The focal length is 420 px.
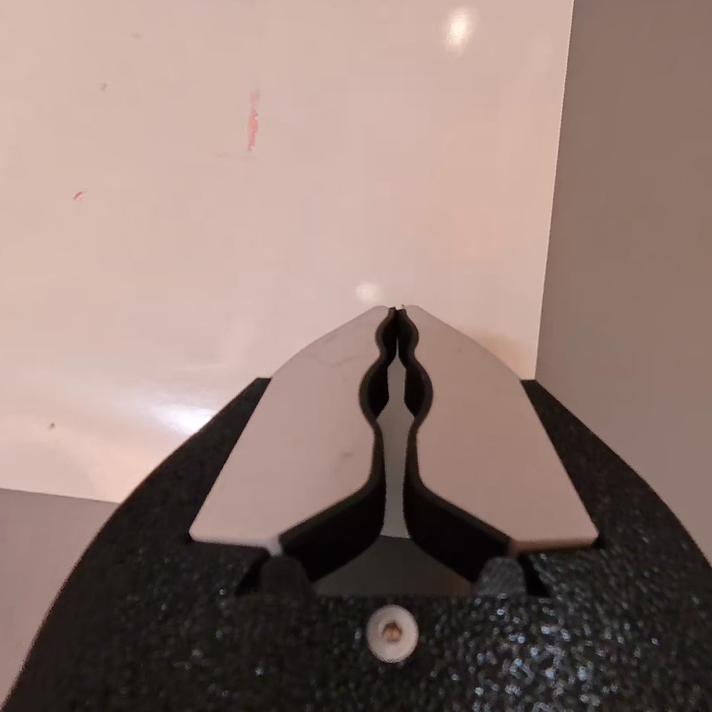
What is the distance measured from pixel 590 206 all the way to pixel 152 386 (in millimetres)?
172

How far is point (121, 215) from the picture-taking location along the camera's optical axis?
146mm

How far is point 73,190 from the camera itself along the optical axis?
0.477 ft

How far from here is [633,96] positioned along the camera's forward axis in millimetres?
164

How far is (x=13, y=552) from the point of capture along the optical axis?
133mm

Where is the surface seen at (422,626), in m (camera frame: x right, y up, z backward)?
(0.008, -0.032, -0.050)

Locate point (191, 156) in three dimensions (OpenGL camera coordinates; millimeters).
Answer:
(-56, 69, -149)

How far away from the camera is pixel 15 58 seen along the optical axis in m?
0.149

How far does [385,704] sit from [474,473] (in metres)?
0.036

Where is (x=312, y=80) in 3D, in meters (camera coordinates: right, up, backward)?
(-0.015, 0.102, -0.155)

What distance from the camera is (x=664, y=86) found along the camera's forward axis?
16.6 centimetres

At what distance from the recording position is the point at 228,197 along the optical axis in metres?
0.149

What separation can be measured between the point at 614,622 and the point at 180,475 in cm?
6.9

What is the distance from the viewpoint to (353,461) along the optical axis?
0.076m

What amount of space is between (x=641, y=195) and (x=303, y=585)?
0.613 feet

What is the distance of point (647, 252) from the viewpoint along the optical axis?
157mm

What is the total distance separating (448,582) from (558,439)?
0.280ft
